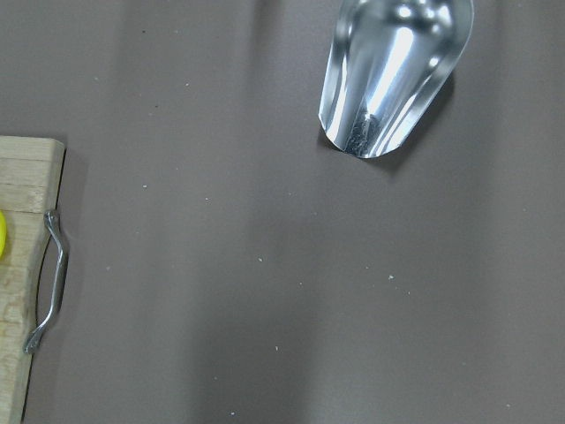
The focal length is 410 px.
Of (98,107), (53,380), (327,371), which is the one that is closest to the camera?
(327,371)

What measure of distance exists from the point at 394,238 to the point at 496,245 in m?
0.076

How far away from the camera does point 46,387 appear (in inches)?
13.26

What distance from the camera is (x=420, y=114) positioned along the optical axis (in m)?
0.305

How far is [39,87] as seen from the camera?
375 mm

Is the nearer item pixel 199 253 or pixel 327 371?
pixel 327 371

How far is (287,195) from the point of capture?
335 millimetres

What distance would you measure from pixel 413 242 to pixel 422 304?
0.155ft

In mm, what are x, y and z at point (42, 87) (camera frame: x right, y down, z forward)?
(-222, -113, 375)

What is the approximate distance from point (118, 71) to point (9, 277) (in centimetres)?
20.0

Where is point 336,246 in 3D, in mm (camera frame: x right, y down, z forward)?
(42, 29, 325)

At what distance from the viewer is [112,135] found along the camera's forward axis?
36.0 cm

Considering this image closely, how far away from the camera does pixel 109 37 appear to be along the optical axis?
1.227ft

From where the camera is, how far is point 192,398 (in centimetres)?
32.2

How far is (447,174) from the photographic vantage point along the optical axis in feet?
1.056

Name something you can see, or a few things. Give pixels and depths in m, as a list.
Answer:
- metal scoop [396,71]: 0.314 m

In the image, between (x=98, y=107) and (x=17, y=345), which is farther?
(x=98, y=107)

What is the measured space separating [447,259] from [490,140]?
101 millimetres
